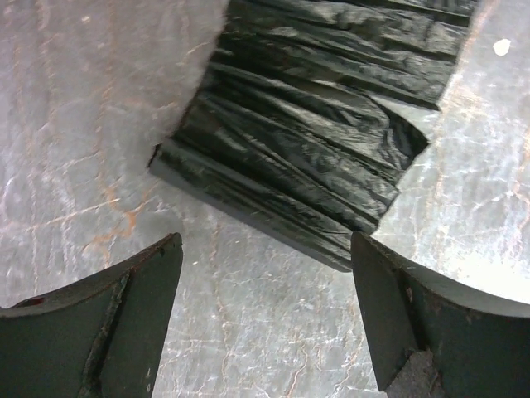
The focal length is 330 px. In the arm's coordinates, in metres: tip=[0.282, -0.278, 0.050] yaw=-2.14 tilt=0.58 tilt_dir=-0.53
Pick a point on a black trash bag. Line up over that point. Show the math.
Black trash bag: at (284, 143)
Where the gripper would land: (268, 215)
Error right in the picture ~ 0.009 m
Error up in the picture ~ 0.041 m
Picture right, in the arm's axes = (cos(yaw), sin(yaw)) = (cos(-2.14), sin(-2.14)) = (-0.539, -0.842)
Picture up, in the arm's axes = (-sin(yaw), cos(yaw)) = (0.842, -0.539)
Move = error right * picture right + error up * picture up = 0.009 * (-0.539, -0.842) + 0.041 * (0.842, -0.539) = (0.030, -0.030) m
Goal = tip + move = (0.282, -0.278) + (0.030, -0.030) = (0.312, -0.308) m
Distance to move = sqrt(0.030**2 + (-0.030)**2) = 0.042 m
Already lined up (within 0.02 m)? 0.042 >= 0.02, so no
